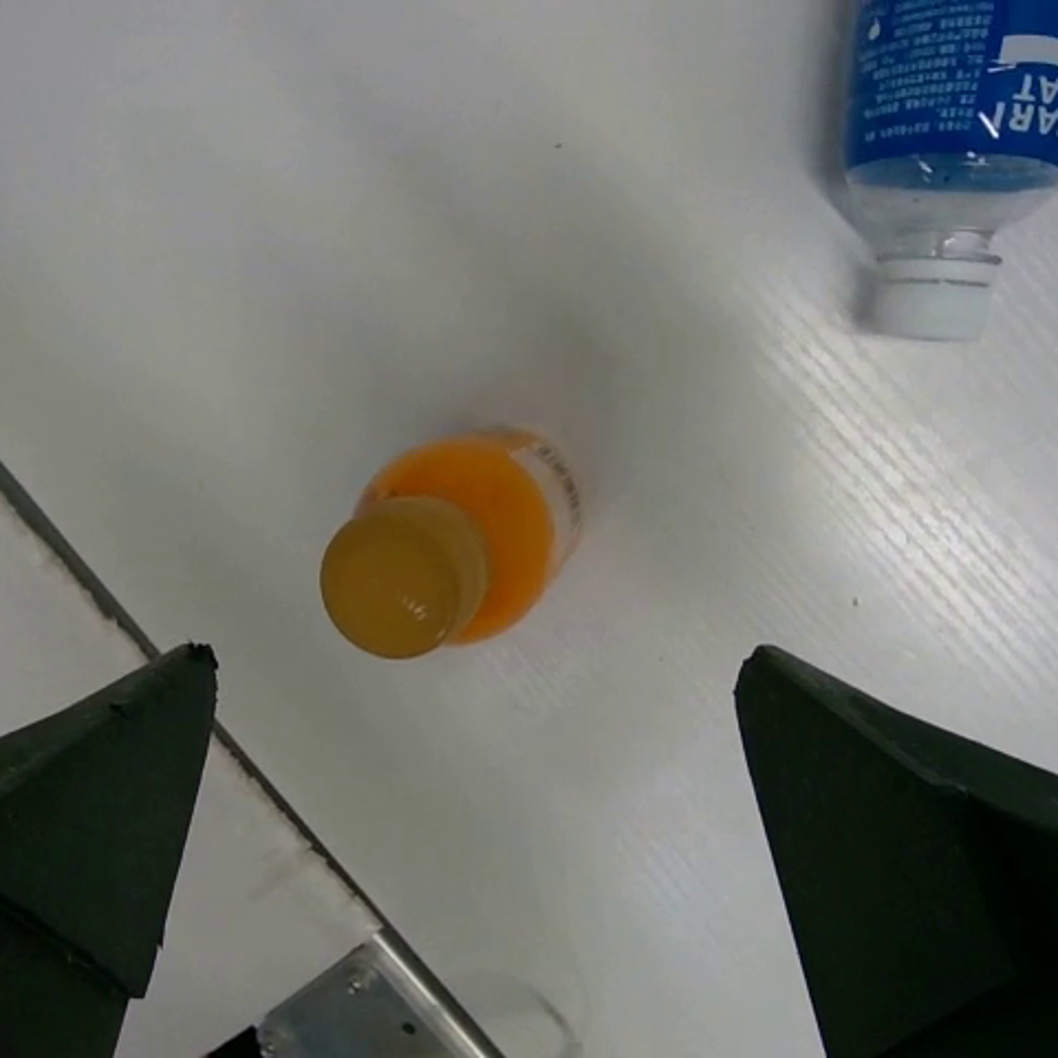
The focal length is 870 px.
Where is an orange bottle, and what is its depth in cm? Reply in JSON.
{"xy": [466, 527], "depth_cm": 22.7}
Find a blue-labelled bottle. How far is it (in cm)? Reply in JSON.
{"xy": [975, 93], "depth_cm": 21.2}
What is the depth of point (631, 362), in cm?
30.4
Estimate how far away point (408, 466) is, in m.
0.249
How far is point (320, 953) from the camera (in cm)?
38.3
